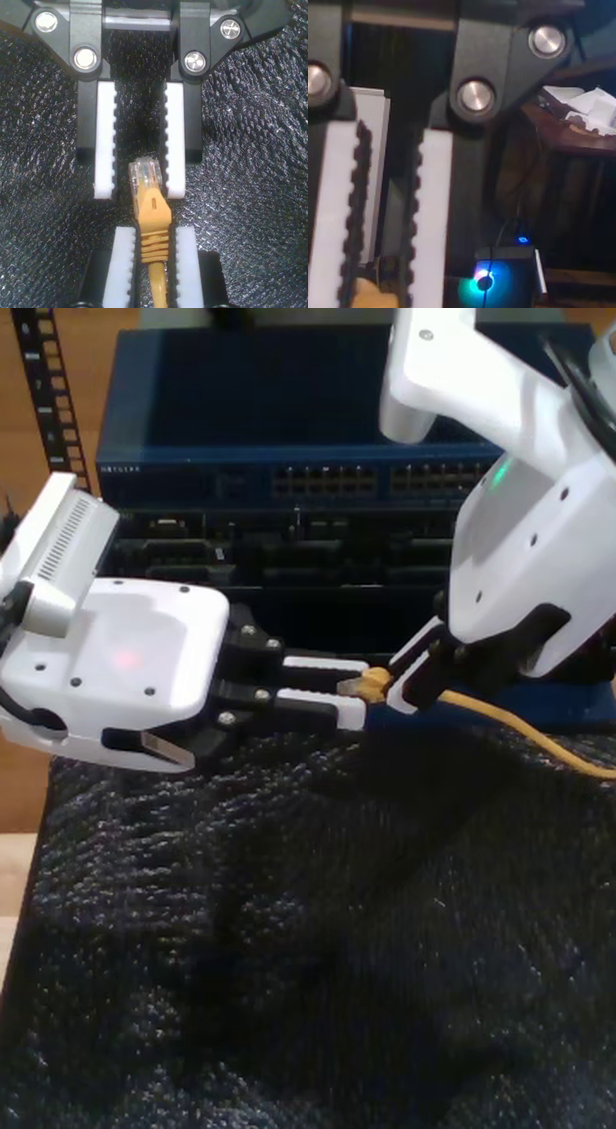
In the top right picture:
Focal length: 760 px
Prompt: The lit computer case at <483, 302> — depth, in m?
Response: 1.737m

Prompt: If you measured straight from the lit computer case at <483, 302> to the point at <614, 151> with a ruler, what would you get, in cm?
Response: 44.8cm

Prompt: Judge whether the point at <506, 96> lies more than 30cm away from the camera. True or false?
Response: False

